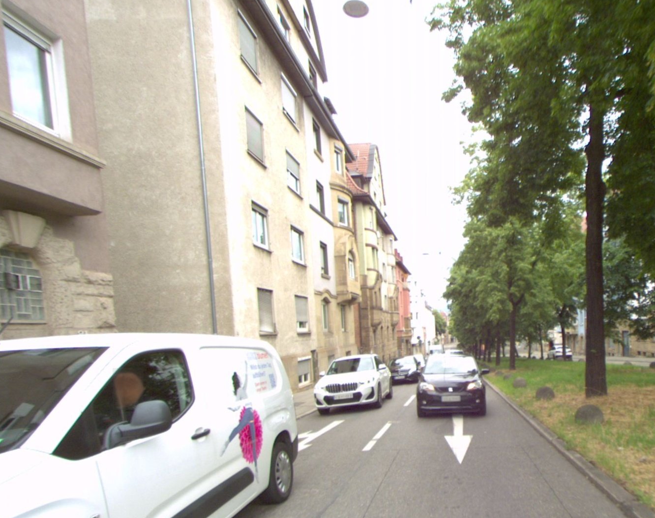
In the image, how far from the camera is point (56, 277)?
950cm

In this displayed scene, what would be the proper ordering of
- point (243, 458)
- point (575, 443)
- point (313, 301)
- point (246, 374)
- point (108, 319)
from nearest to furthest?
point (243, 458) → point (246, 374) → point (575, 443) → point (108, 319) → point (313, 301)

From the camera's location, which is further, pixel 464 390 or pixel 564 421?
pixel 464 390

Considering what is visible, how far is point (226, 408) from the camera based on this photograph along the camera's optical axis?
4058mm

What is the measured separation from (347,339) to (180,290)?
594 inches

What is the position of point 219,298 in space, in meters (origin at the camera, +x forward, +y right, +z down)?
(15.39, -3.15, 1.33)

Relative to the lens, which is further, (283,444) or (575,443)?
(575,443)

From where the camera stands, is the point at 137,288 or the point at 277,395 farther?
the point at 137,288

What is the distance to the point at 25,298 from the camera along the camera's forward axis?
9.12m

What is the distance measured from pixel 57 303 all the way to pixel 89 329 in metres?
0.77

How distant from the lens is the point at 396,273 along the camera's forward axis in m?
50.8

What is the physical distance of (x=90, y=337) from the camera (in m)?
9.89

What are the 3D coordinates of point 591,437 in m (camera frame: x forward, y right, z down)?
(5.66, 3.91, 2.58)

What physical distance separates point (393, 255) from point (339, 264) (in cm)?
2330

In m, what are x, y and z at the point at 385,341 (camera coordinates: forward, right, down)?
(43.38, 5.68, 7.82)

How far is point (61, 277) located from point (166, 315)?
252 inches

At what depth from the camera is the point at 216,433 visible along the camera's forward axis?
12.2 feet

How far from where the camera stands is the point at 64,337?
9.38 m

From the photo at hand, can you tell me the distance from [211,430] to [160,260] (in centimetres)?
1306

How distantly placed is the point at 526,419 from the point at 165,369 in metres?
7.81

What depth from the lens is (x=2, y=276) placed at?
8879 mm

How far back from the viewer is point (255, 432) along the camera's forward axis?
14.2ft

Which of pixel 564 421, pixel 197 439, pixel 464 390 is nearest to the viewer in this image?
pixel 197 439
